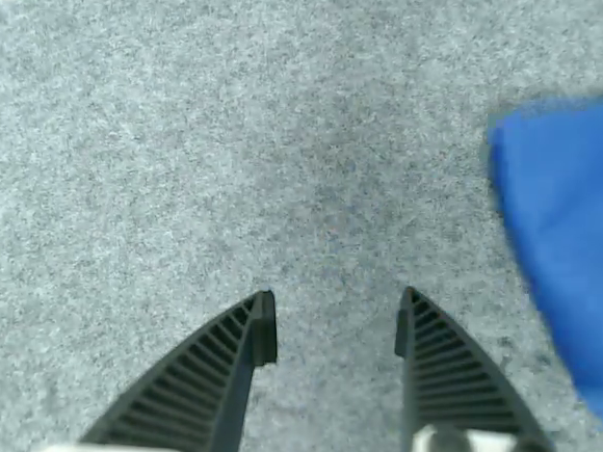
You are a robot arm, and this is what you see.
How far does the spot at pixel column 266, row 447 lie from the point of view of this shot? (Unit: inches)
about 8.6 in
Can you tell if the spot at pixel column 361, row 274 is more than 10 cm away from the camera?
yes
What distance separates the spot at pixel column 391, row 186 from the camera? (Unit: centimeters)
about 23.6 cm
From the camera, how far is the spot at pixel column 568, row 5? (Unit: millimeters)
about 249 mm
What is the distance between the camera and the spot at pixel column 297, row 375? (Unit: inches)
about 8.8 in
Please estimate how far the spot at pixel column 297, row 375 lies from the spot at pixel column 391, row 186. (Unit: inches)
about 4.1 in
